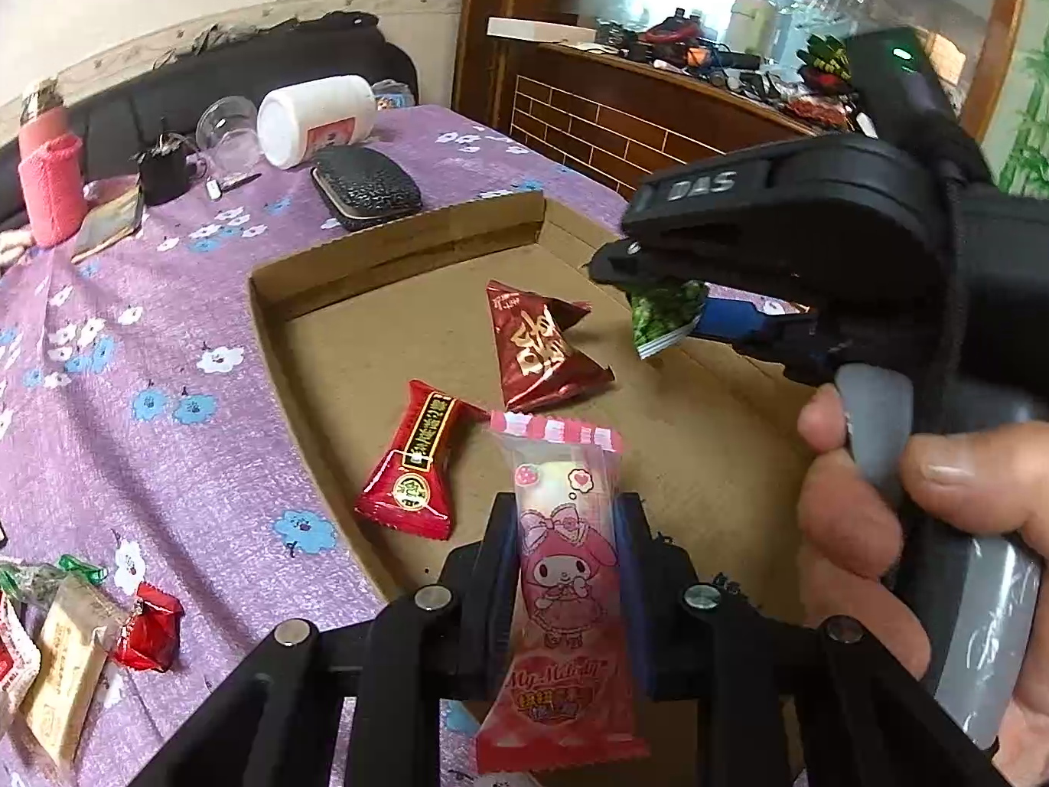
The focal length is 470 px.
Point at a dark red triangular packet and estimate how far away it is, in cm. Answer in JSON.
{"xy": [541, 351], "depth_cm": 21.3}
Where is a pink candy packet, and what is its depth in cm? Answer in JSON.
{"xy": [564, 604], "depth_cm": 10.1}
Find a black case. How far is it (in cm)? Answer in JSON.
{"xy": [365, 187], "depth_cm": 29.1}
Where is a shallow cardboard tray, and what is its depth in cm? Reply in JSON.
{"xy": [388, 259], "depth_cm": 25.7}
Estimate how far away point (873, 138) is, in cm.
7.1
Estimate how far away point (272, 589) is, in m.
0.134
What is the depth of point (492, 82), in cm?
128.2
